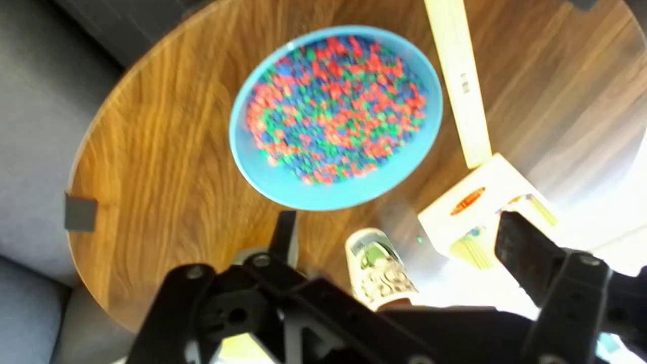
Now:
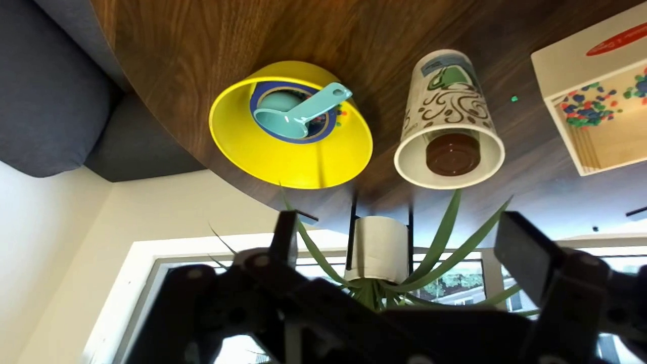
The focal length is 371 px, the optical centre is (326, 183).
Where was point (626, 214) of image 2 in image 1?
hidden
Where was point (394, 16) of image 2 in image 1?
[320, 225]
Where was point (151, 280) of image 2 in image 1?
out of view
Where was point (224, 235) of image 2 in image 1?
out of view
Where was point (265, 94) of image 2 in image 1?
hidden
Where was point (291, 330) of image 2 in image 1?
on the gripper
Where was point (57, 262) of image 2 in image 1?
out of view
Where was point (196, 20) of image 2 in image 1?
hidden
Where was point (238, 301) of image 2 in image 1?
on the gripper
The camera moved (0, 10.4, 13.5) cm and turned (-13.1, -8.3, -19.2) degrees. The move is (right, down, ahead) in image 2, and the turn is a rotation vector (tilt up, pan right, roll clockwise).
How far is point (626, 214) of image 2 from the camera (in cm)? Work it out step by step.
Match in image 1: hidden, so can't triangulate
Estimated depth ≈ 54.2 cm
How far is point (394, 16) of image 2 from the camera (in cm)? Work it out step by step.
Match in image 1: (320, 225)
Lens distortion: small
Corrected for the turn = (320, 225) rotated by (13.1, 8.3, 19.2) degrees = (374, 146)
Parallax in y = 146 - 16 = 130 px
Pixels from centre = 146 - 183 = -37 px
Depth = (focal length * move down - pixels from centre * move ahead) / parallax = (371 * 10.4 - (-37) * 13.5) / 130 = (3858.4 - (-499.5)) / 130 = 4357.9 / 130 = 33.5 cm
